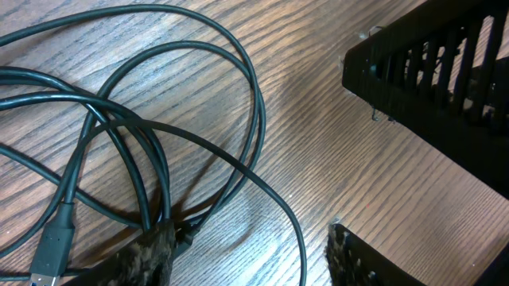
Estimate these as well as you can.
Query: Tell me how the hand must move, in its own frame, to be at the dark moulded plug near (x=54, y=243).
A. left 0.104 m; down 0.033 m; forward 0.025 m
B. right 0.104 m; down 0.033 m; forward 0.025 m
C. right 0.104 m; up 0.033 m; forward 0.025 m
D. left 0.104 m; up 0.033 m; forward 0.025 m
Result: A. left 0.104 m; down 0.033 m; forward 0.025 m
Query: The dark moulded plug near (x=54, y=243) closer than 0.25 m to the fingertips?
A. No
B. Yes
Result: B. Yes
